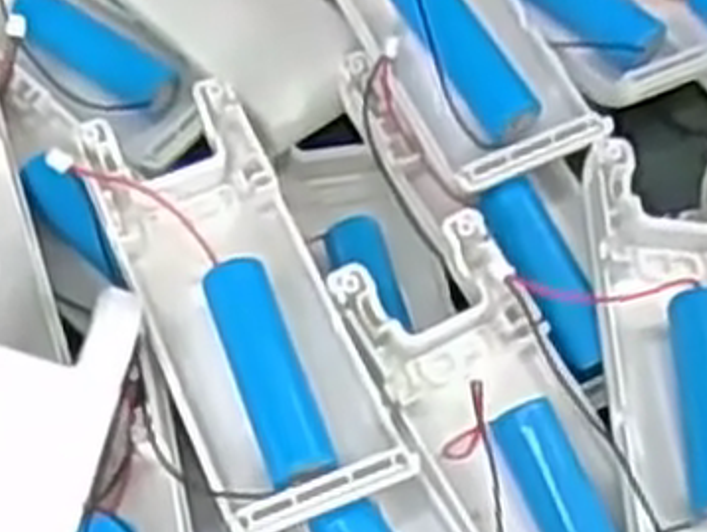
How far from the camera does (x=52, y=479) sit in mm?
278

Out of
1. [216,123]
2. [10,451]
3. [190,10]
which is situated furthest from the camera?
[190,10]

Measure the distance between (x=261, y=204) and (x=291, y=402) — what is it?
2.10 inches

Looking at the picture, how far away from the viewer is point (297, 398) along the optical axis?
292 millimetres

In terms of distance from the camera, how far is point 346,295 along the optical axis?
31.5cm

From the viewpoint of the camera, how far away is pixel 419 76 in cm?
34.9

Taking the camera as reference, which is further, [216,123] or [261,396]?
[216,123]

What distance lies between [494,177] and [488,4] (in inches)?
1.87

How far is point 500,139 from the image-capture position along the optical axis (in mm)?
343

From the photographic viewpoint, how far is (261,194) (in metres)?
0.323

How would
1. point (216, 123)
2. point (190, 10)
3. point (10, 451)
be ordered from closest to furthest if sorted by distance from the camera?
point (10, 451) → point (216, 123) → point (190, 10)

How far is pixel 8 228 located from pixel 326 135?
85mm

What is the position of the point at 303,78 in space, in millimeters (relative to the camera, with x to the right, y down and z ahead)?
(-13, -46, 363)

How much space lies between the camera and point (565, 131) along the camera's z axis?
13.48 inches

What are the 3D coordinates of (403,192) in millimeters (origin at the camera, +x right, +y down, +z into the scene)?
(12, -18, 353)

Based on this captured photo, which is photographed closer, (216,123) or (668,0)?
(216,123)

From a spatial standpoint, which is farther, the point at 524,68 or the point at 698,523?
the point at 524,68

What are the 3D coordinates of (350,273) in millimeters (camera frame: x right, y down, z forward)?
(-1, 2, 315)

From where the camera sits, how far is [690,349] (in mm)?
317

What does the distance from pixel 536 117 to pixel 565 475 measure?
0.087 metres

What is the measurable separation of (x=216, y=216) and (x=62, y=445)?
6.9 cm

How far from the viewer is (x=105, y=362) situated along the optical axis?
11.37 inches

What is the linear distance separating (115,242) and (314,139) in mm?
69
